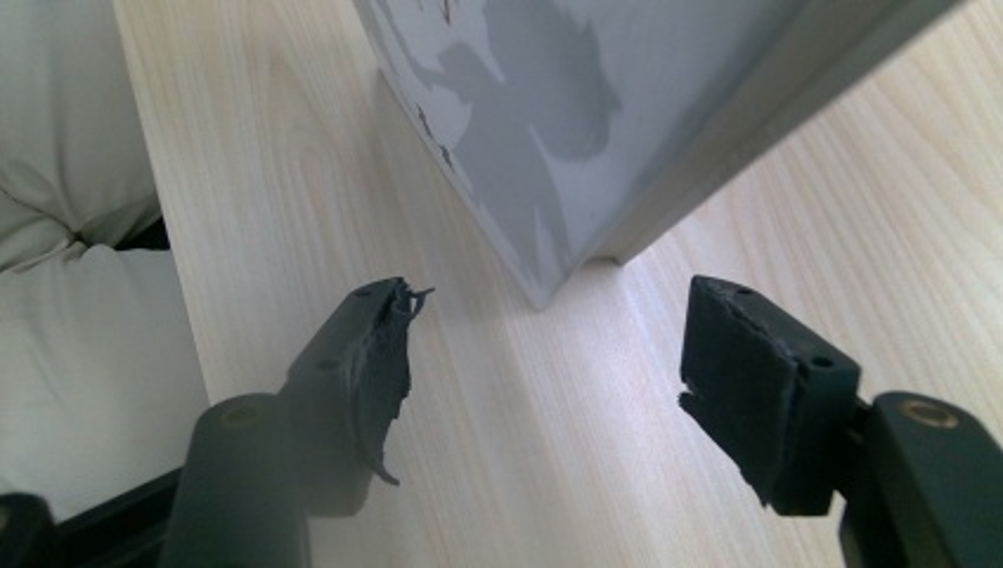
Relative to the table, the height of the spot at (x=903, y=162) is 0.0 inches.
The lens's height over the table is 9.2 inches.
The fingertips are 4.8 inches off the table.
